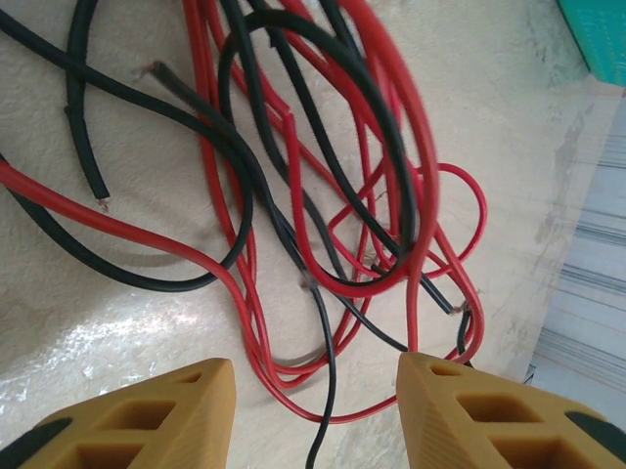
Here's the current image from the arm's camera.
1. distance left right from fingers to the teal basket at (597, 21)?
right by 200 millimetres
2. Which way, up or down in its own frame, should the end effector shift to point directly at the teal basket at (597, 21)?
up
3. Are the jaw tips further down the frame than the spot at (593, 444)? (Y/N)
N
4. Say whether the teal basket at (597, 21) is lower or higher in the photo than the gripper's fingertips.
higher
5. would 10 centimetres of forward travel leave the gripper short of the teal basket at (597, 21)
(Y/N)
Y
